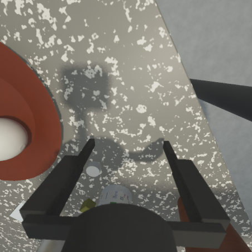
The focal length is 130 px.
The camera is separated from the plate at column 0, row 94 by 180mm.
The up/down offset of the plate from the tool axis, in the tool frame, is 65mm up.
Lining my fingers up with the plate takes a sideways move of 177mm left.
